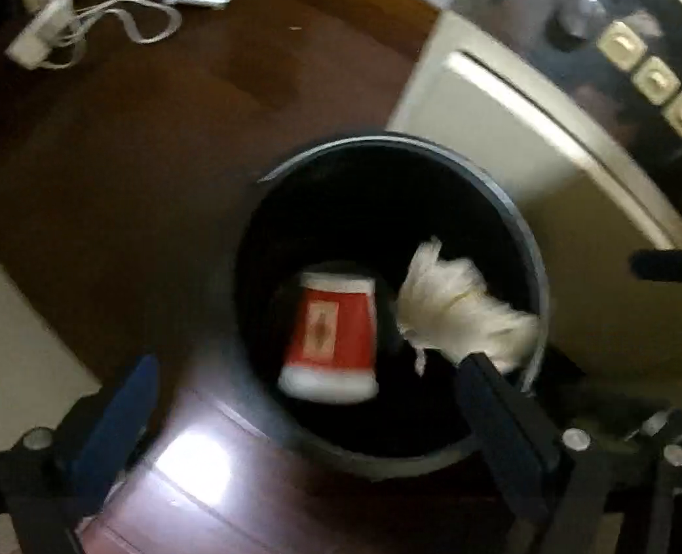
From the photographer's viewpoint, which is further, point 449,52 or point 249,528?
point 249,528

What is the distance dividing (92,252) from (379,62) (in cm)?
54.4

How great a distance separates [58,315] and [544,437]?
0.54 m

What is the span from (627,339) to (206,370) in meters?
0.50

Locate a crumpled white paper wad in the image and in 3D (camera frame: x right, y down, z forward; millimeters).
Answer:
[465,317], at (76, 26, 236)

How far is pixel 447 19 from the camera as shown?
23.5 centimetres

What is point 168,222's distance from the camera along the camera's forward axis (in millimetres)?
486

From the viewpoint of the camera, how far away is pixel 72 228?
1.494 feet

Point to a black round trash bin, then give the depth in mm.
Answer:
(380, 144), 274 mm

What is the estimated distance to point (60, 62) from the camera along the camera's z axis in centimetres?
49.8

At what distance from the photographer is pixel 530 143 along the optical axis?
26.1 cm

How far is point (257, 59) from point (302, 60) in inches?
2.92

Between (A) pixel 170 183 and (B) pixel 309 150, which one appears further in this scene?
(A) pixel 170 183

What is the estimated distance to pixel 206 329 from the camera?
467mm

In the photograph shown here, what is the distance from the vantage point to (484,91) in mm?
250

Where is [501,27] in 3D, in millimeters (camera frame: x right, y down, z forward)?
(115, -166, 218)

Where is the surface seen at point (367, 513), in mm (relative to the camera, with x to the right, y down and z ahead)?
(41, 308, 454)

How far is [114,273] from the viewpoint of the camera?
45.7 centimetres

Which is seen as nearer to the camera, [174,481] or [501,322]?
[501,322]
